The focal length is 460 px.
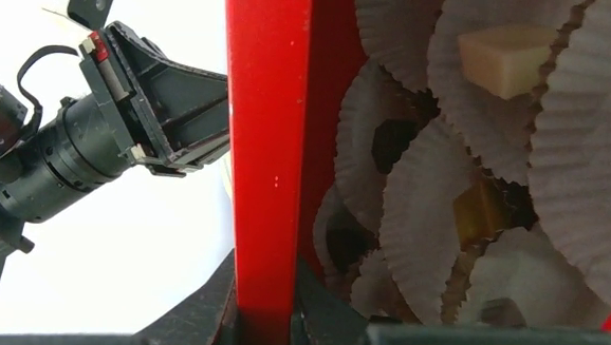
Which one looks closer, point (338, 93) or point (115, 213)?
point (338, 93)

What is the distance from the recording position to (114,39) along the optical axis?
0.947ft

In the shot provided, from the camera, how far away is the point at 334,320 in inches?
3.40

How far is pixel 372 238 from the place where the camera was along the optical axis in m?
0.261

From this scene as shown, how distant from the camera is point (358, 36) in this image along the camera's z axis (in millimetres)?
251

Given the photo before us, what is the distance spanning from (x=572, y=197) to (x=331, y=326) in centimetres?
9.4

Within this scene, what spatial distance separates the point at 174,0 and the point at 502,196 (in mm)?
619

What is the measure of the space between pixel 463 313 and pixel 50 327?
812 millimetres

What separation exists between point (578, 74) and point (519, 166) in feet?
0.109

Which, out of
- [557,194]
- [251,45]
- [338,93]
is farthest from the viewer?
[338,93]

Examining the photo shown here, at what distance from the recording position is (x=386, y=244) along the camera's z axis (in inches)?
8.98

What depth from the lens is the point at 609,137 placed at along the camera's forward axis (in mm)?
134

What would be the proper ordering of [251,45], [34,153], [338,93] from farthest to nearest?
[34,153], [338,93], [251,45]

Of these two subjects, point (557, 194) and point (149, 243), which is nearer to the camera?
point (557, 194)

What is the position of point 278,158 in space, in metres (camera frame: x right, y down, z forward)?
(-0.005, -0.002, 0.077)

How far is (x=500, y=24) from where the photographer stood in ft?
0.561

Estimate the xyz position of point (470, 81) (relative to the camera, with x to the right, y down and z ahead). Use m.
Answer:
(0.060, -0.033, 0.173)

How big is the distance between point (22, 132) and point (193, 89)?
0.121 meters

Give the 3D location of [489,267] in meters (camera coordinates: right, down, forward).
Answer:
(0.066, 0.035, 0.168)

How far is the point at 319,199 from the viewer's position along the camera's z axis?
1.019 ft

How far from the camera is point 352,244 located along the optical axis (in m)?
0.281

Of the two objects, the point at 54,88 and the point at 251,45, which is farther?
the point at 54,88

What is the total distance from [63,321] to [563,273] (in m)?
0.842
